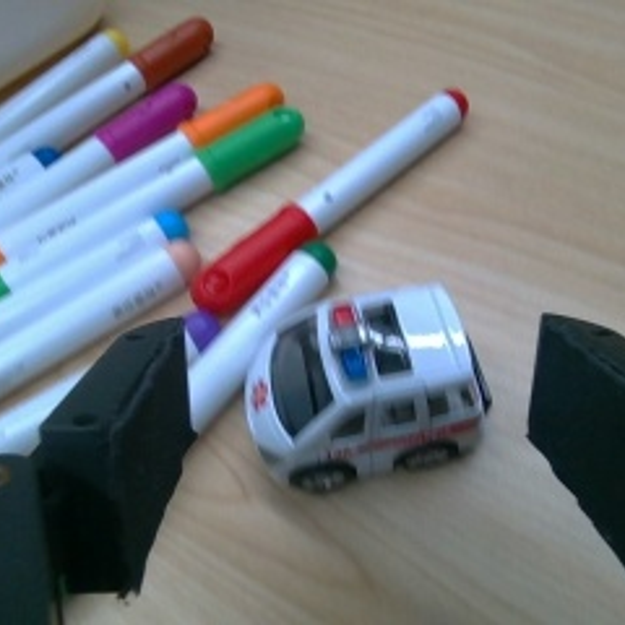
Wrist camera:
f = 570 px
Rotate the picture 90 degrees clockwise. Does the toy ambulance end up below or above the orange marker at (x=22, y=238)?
Below.
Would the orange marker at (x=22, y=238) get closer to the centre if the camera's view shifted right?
No.
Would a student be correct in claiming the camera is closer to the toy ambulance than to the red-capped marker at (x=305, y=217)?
Yes.
